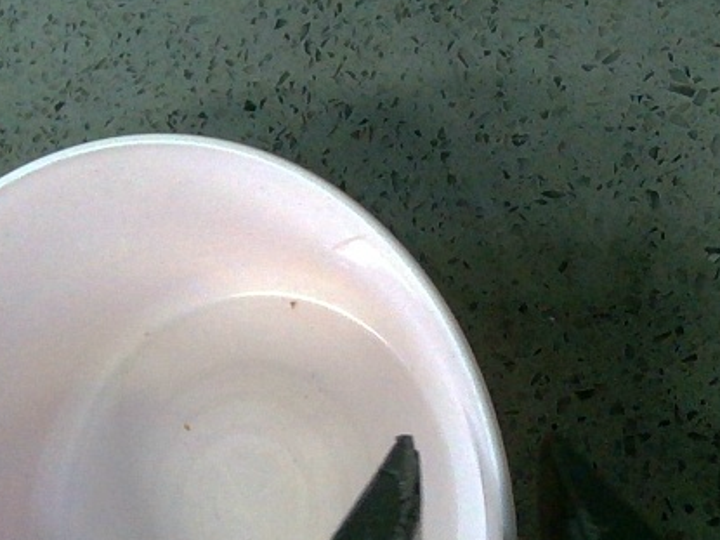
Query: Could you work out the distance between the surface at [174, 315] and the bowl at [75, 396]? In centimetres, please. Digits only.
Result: 2.7
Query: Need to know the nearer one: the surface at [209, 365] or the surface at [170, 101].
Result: surface at [209, 365]
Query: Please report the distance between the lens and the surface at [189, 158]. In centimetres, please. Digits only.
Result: 9.9
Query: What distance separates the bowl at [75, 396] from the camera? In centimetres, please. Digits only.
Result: 14.6
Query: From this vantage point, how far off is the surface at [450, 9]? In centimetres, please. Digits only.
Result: 14.9
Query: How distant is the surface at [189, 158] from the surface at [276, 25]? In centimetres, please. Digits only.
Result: 7.5
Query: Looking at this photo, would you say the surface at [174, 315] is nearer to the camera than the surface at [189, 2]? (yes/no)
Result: yes
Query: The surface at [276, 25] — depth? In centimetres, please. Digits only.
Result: 16.2
